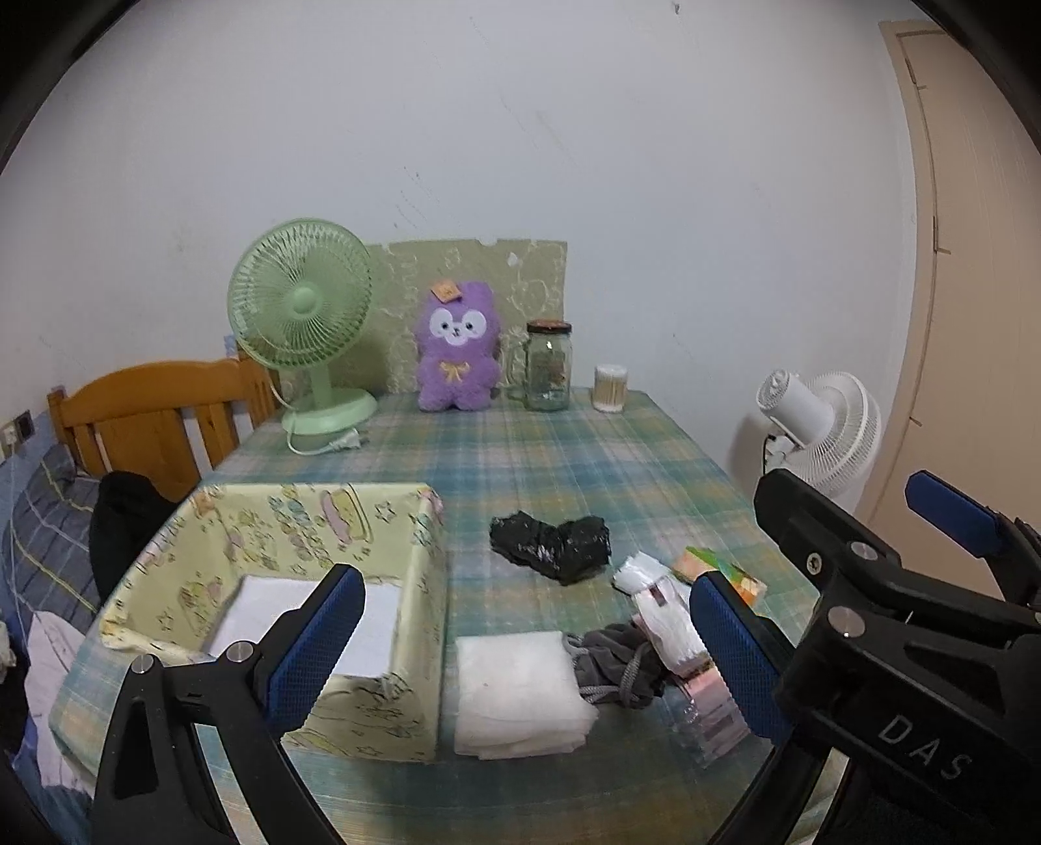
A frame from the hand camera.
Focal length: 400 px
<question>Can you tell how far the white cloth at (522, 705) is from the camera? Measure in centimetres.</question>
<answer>The range from the camera to the white cloth at (522, 705) is 18.7 cm.</answer>
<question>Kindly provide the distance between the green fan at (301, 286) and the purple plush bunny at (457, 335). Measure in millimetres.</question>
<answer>The green fan at (301, 286) and the purple plush bunny at (457, 335) sit about 258 mm from each other.</answer>
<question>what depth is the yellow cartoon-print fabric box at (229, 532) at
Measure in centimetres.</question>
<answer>The camera sees the yellow cartoon-print fabric box at (229, 532) at a depth of 25.4 cm.</answer>
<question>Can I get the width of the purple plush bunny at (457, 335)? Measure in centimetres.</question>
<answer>The purple plush bunny at (457, 335) has a width of 12.6 cm.</answer>
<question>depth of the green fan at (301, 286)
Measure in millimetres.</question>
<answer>In camera coordinates, the green fan at (301, 286) has a depth of 430 mm.</answer>
